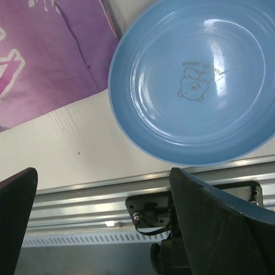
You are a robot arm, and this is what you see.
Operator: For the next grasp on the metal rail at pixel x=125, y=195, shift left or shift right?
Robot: Right.
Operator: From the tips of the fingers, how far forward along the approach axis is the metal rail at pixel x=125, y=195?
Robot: 8.8 cm.
